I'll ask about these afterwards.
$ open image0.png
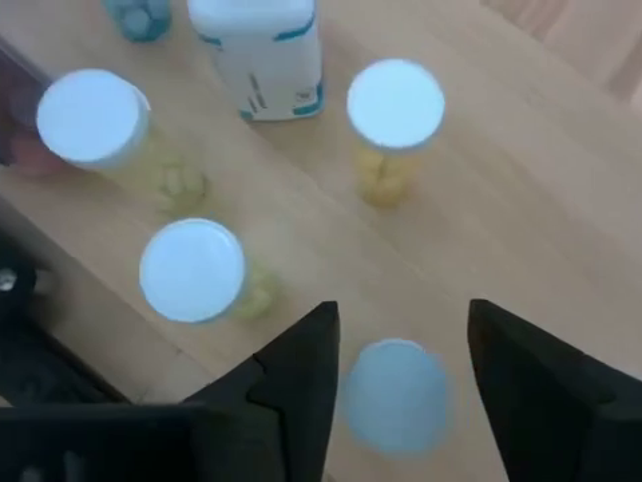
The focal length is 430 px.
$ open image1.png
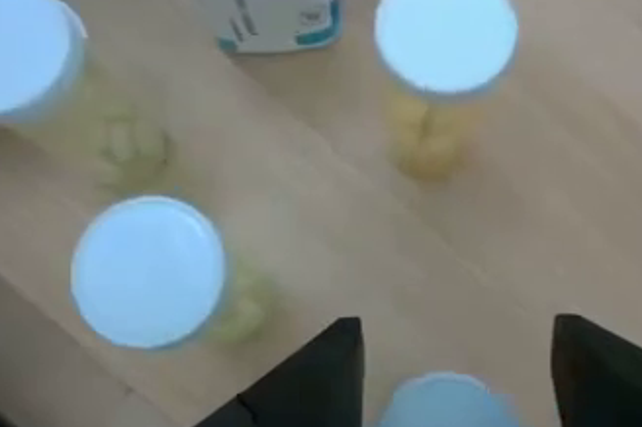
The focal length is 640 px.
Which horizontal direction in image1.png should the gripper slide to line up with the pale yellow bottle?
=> left
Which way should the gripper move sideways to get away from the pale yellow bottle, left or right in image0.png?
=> right
